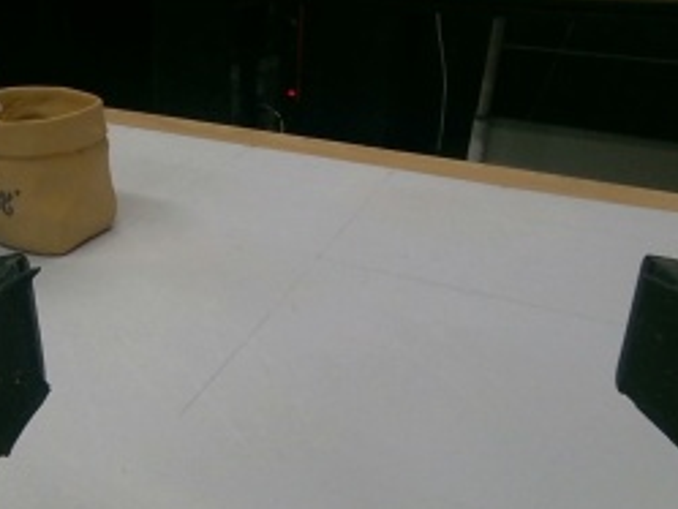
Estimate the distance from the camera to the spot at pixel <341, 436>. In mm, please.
212
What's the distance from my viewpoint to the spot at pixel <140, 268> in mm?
310
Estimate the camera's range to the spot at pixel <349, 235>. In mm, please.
355
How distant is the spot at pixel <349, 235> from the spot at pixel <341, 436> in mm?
162
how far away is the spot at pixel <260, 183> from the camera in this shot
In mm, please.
422
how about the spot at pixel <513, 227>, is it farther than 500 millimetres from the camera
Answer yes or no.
No
